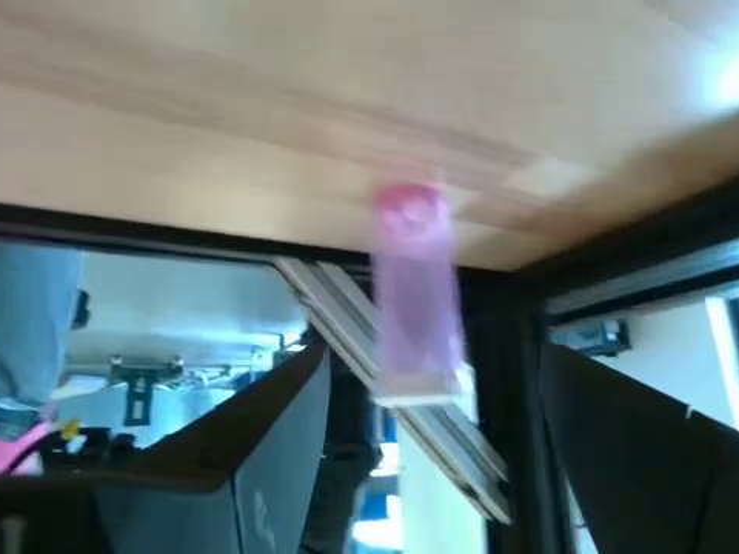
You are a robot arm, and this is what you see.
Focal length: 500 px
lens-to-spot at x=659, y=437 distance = 7cm
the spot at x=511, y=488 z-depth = 22cm
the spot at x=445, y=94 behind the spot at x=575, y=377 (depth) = 2cm
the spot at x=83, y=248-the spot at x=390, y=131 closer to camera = the spot at x=390, y=131
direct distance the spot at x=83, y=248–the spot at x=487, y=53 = 16cm
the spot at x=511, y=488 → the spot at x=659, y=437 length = 17cm
